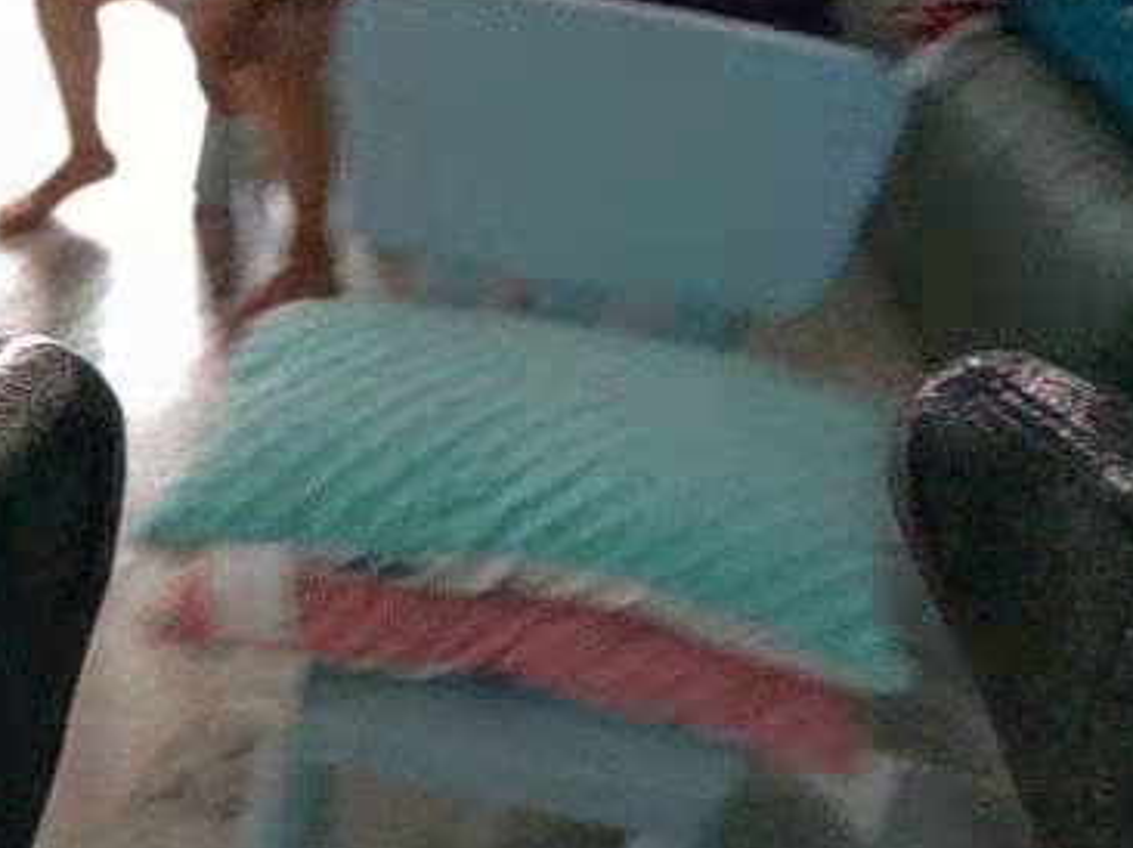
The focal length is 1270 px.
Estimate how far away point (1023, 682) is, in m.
0.085
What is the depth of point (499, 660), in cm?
76.0
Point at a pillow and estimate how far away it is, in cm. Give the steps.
Pixel: (608, 660)
Opposite edges: (179, 581), (858, 721)
Size in the image = √((858 - 179)² + (721 - 581)²) = 693 px
Actual size ≈ 40.0 cm
Depth = focal length · actual size / size in the image = 1270 · 40.0 / 693 = 73.3 cm
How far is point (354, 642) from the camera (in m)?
0.757
